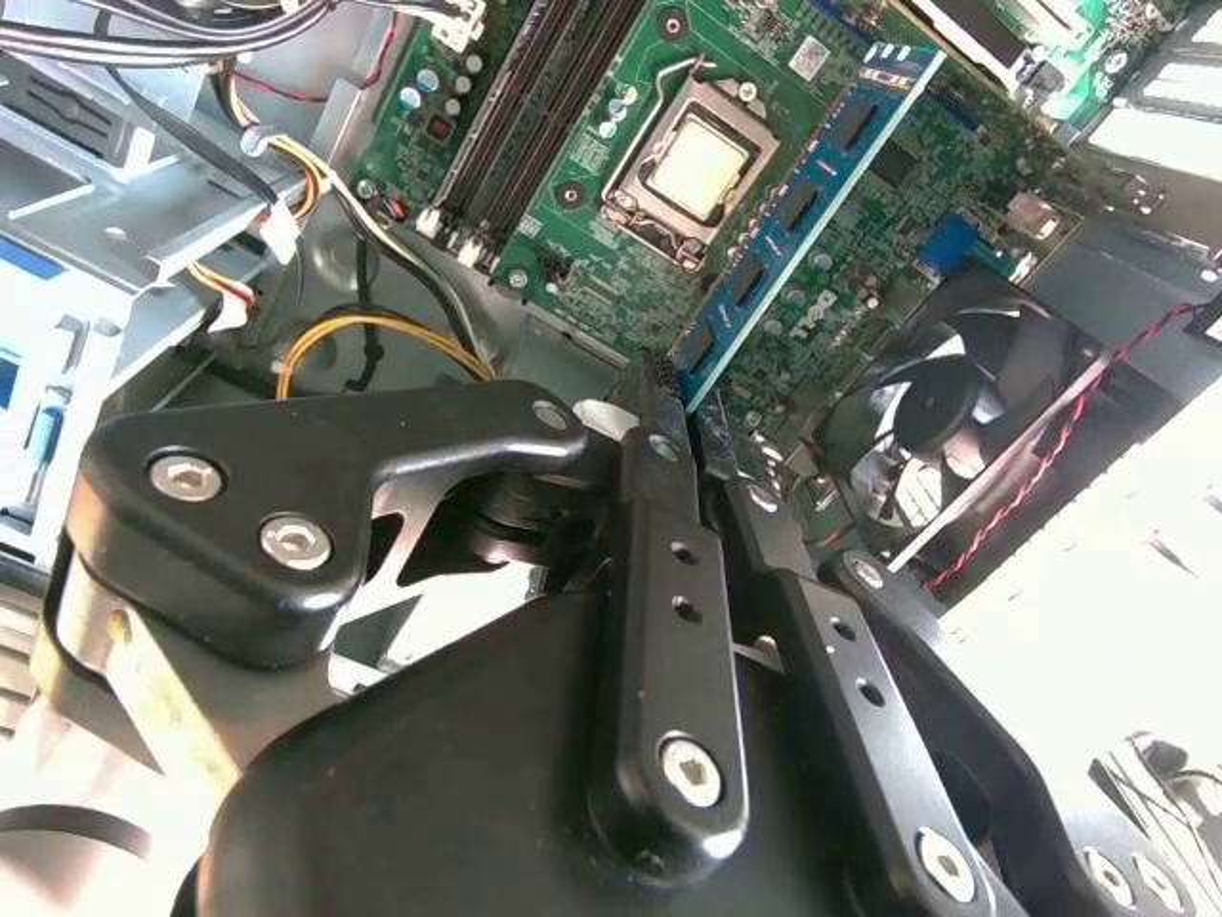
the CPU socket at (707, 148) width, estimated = 4.9cm.
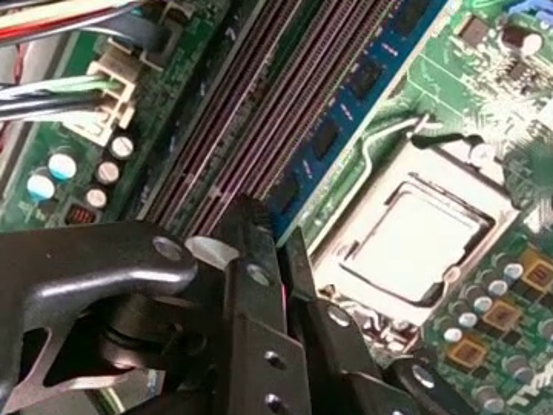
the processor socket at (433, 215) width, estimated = 5.5cm.
